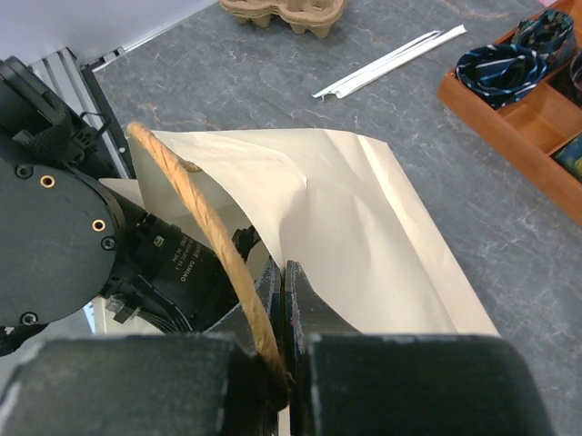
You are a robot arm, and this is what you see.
200 mm: is the point at (460, 204) farther than that from the camera?
yep
the point at (217, 44) vs the point at (456, 153), which is further away
Answer in a sentence.
Seen from the camera, of the point at (217, 44) and the point at (456, 153) the further one is the point at (217, 44).
Estimate the distance between the camera and the point at (539, 127). Answer in millimeters. Answer in a sentence.
The point at (539, 127) appears at a camera distance of 501 mm.
Give me the depth of the point at (396, 58). Answer in millimeters. Answer in a sentence.
The point at (396, 58) sits 573 mm from the camera.
Tell me the distance from the camera to the point at (426, 69). Answer in millimeters. Answer in a sentence.
Relative to the camera, the point at (426, 69) sits at a depth of 562 mm.
